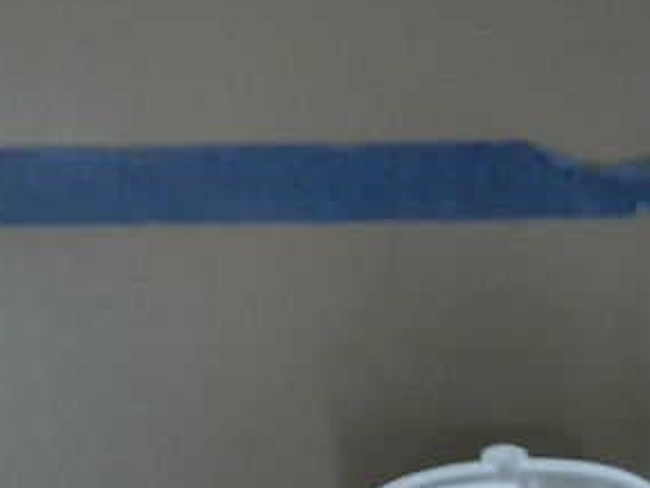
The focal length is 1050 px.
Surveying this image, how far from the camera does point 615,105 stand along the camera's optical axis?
0.13m

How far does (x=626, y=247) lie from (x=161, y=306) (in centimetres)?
6.1

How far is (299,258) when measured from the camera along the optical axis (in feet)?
0.45

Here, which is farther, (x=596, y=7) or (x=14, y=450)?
(x=14, y=450)

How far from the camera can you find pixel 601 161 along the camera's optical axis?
12.9cm

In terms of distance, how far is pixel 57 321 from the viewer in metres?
0.14

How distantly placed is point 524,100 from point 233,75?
0.04 m

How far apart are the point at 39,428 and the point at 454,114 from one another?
0.230 feet

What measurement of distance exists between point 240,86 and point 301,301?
0.092ft

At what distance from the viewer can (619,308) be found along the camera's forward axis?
133mm

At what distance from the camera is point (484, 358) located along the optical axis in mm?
137

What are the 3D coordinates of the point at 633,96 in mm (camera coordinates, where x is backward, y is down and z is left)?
(-127, -18, -37)

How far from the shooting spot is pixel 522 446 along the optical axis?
14.0 centimetres

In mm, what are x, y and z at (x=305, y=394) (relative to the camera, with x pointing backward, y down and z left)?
(-141, 20, 3)

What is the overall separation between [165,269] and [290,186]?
2.0 cm

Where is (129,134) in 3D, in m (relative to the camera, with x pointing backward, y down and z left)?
(-0.134, -0.013, 0.024)

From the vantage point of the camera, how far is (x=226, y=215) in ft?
0.44

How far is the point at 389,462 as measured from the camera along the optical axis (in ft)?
0.47

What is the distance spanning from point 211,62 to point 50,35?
0.063 ft
